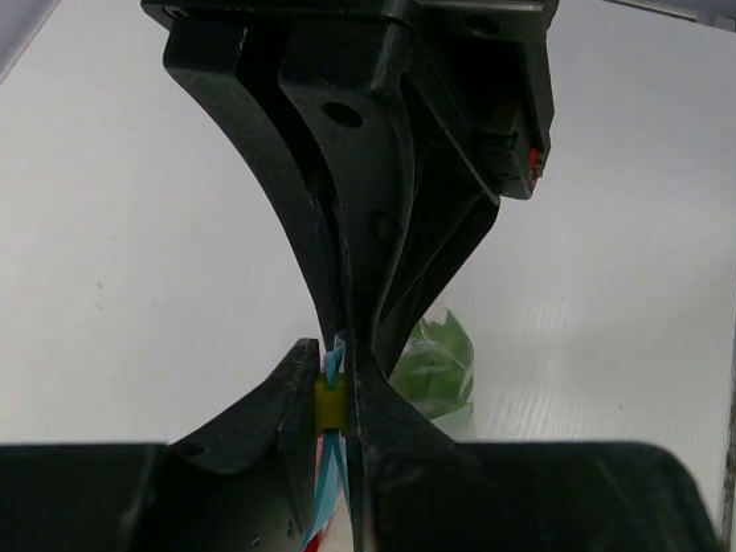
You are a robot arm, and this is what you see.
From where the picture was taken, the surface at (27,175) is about 0.454 m away.
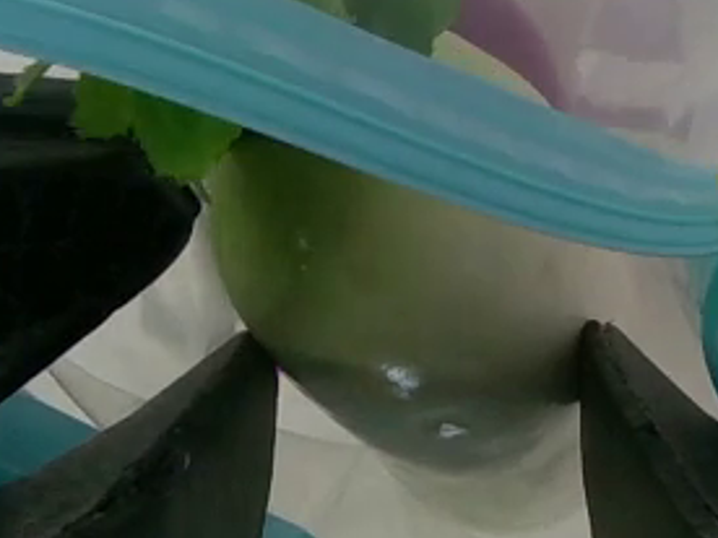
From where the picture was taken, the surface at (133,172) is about 0.094 m away.
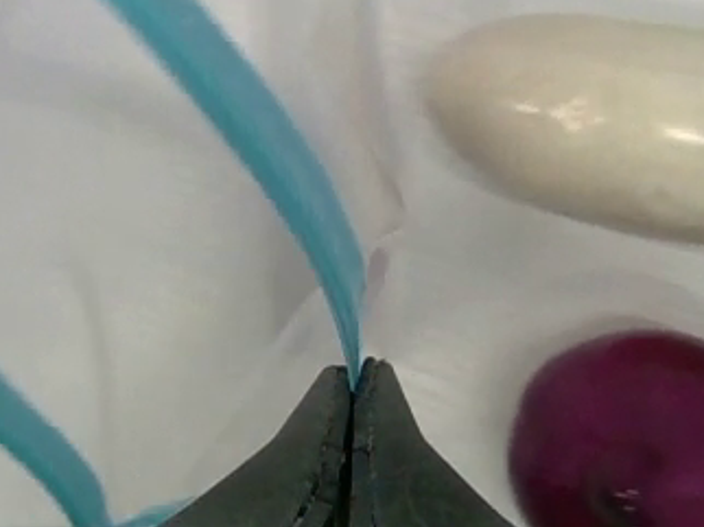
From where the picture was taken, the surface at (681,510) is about 0.216 m away.
